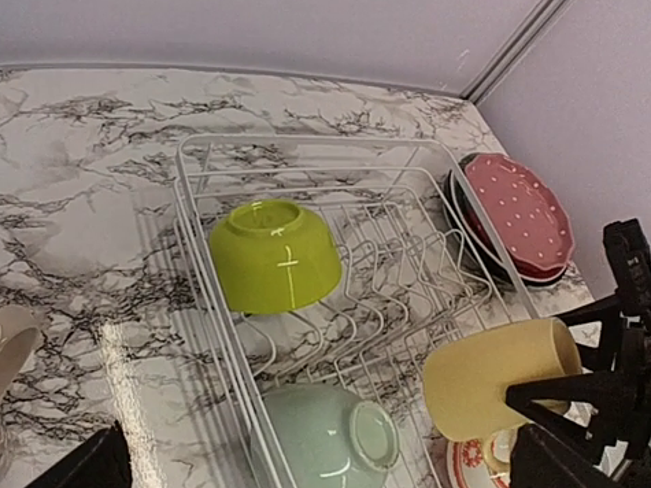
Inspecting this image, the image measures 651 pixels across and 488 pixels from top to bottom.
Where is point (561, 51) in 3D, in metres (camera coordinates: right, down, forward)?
(0.448, -0.356, 0.743)

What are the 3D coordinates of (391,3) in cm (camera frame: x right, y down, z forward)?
(9.9, -35.4, 61.7)

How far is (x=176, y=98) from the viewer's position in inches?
20.17

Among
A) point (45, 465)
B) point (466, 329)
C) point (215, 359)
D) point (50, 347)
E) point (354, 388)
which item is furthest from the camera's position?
point (466, 329)

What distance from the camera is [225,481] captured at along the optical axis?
324mm

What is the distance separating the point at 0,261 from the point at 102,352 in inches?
4.69

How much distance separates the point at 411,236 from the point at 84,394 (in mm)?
413

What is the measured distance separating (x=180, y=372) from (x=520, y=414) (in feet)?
0.858

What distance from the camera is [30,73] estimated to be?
1.412 ft

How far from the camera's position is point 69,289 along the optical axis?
34.3 cm

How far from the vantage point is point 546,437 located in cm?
8.5

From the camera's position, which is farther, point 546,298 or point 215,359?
point 546,298

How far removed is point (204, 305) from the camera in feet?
1.303

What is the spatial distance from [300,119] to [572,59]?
21.15 inches

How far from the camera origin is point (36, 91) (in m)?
0.423

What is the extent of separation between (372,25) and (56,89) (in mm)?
454

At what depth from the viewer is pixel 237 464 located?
13.24 inches

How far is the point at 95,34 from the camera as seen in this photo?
0.466 metres

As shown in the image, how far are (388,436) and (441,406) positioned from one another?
0.148ft

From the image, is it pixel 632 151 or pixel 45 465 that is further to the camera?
pixel 632 151

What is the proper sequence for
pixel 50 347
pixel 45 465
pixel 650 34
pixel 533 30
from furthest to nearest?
pixel 533 30
pixel 650 34
pixel 50 347
pixel 45 465

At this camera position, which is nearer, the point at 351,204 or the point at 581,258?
the point at 351,204

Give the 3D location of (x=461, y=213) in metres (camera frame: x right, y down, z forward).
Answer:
(0.169, -0.037, 0.558)
